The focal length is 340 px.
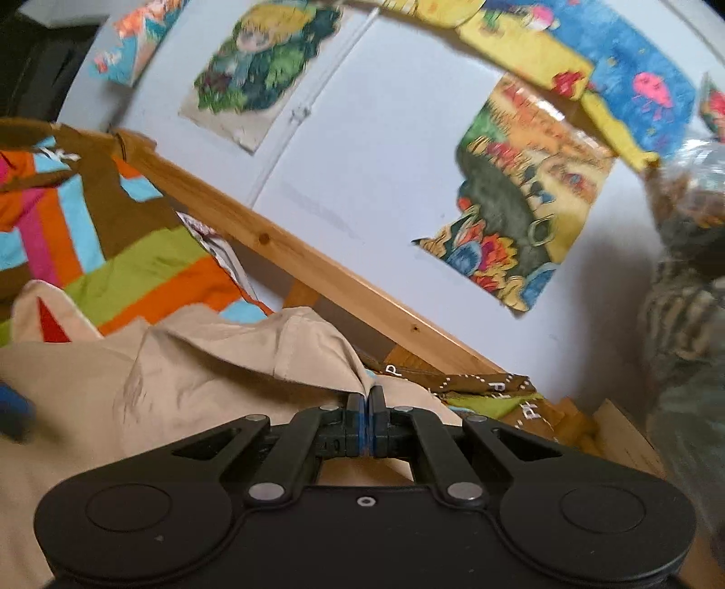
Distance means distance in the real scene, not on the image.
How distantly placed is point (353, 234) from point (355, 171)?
0.379 feet

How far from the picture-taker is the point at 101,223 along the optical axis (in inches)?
15.02

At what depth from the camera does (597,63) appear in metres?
0.420

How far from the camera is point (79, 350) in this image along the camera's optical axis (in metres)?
0.298

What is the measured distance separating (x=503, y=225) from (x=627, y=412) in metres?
0.422

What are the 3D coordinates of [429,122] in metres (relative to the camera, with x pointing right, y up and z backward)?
(0.107, 0.337, -0.527)

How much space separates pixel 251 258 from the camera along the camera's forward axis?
567 millimetres

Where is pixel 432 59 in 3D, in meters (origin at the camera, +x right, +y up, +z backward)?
(0.118, 0.470, -0.493)

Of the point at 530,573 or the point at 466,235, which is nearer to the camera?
the point at 530,573

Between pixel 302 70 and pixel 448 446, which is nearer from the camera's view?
pixel 448 446

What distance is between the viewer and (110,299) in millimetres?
375

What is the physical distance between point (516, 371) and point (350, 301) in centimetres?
33.4

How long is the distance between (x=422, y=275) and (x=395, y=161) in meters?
0.210

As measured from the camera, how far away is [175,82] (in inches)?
22.68

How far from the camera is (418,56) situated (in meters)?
0.496

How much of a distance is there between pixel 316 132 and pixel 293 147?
0.172ft

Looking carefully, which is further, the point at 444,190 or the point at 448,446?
the point at 444,190

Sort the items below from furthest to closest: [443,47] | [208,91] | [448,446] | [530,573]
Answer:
[208,91], [443,47], [448,446], [530,573]

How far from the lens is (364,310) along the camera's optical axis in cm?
54.8

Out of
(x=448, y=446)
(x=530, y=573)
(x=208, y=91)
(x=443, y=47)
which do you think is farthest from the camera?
(x=208, y=91)

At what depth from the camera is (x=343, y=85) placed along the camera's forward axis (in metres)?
0.535

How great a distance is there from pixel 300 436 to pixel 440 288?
0.532 m

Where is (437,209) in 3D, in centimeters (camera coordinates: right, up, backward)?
(11.8, 17.9, -56.1)
